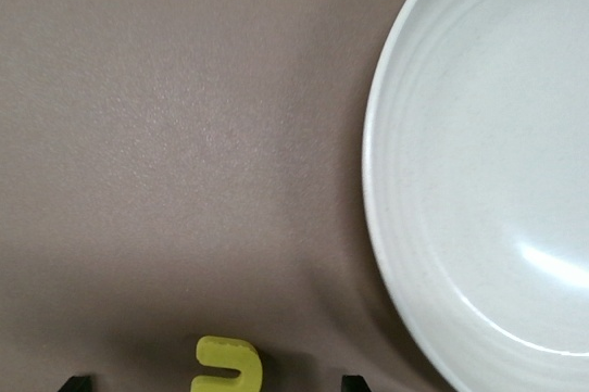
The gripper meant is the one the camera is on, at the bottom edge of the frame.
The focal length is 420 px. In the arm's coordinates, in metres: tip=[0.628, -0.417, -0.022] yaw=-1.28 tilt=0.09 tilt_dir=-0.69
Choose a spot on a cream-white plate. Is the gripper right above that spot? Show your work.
Cream-white plate: at (476, 161)
Going straight down, the gripper lands at: (218, 384)
Error right in the image ≈ 0.096 m
Error up in the image ≈ 0.085 m
Image right, in the arm's axes = (cos(yaw), sin(yaw)) = (cos(-1.28), sin(-1.28)) = (0.287, -0.958)
Image up, in the arm's axes = (-sin(yaw), cos(yaw)) = (0.958, 0.287)
Move = error right · image right + error up · image up = 0.096 · (0.287, -0.958) + 0.085 · (0.958, 0.287) = (0.109, -0.068) m
Goal = tip + move = (0.628, -0.417) + (0.109, -0.068) = (0.737, -0.485) m
Distance to move = √(0.109² + (-0.068)²) = 0.128 m
Lined up (within 0.02 m)? 0.128 ≥ 0.02, so no
